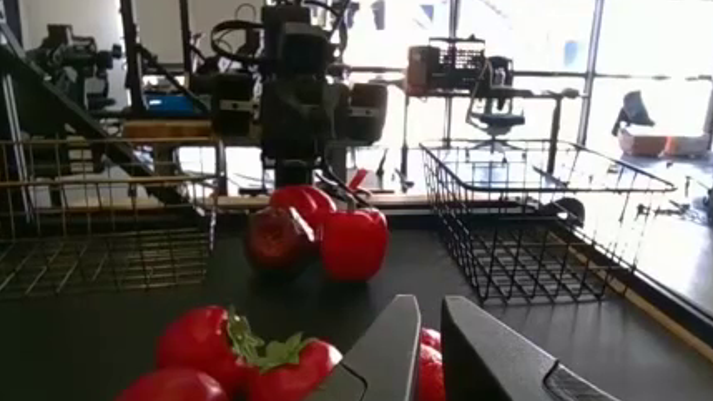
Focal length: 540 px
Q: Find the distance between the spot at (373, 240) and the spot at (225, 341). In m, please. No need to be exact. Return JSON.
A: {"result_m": 0.21}
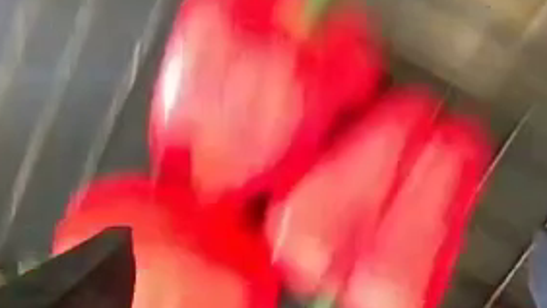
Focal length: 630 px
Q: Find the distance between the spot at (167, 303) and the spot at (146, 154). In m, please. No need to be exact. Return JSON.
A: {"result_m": 0.08}
